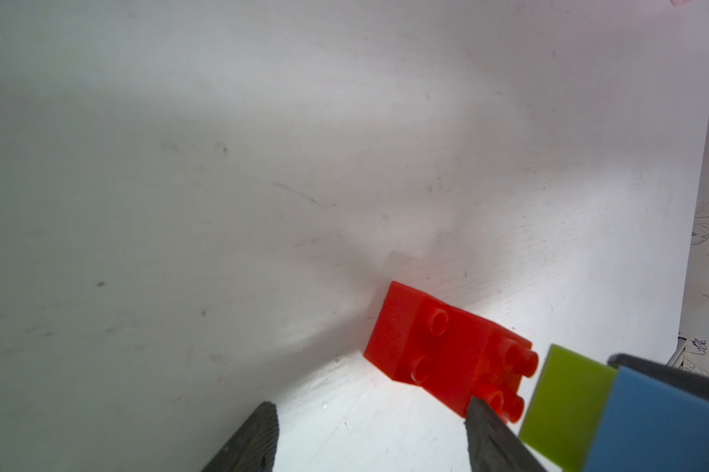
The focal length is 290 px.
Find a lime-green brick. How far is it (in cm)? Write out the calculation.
Location: (573, 387)
Edge pixels: (548, 458), (585, 357)
Size in the image = sqrt((585 - 548)**2 + (458 - 357)**2) = 108 px
Actual size ~ 3.4 cm
Distance from the camera = focal length * actual size / size in the image = 290 * 3.4 / 108 = 9.1 cm
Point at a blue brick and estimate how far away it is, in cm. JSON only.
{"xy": [664, 437], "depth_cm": 8.1}
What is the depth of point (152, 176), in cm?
7.0
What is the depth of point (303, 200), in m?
0.090
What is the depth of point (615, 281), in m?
0.256
